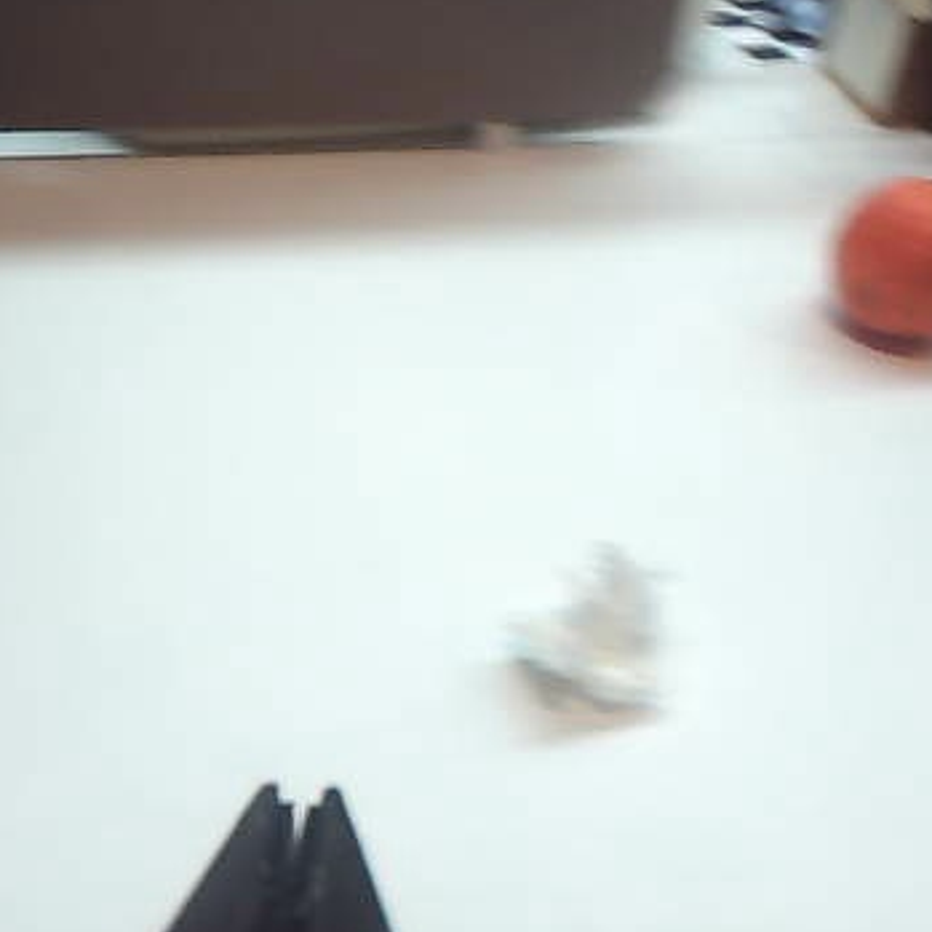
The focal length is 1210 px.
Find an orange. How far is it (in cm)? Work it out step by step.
Location: (919, 247)
Endpoints: (918, 180), (918, 337)
Span in pixels = 337 − 180 = 157 px
True span ≈ 7.2 cm
Distance = focal length × true span ÷ span in pixels = 1210 × 7.2 ÷ 157 = 55.5 cm
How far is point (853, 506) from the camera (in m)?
0.489
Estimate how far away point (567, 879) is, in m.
0.351
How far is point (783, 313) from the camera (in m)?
0.603
